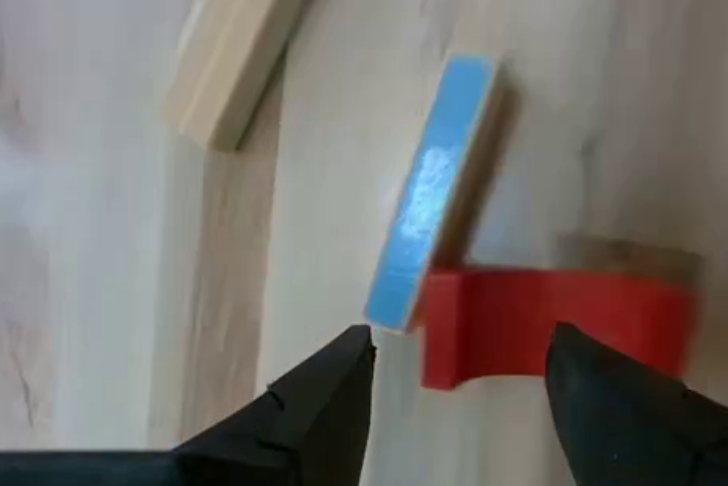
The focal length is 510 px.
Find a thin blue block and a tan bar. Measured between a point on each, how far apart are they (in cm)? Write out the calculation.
Thin blue block: pixel (429, 194), depth ≈ 12.8 cm
Tan bar: pixel (240, 54), depth ≈ 15.1 cm
Offset across the image ≈ 7.1 cm
Depth offset = 15.1 - 12.8 = 2.3 cm
Straight-line distance = √(offset across the image² + depth offset²) = √(7.1² + 2.3²) = 7.5 cm
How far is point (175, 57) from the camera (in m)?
0.157
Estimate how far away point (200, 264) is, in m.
0.177
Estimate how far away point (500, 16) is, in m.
0.145
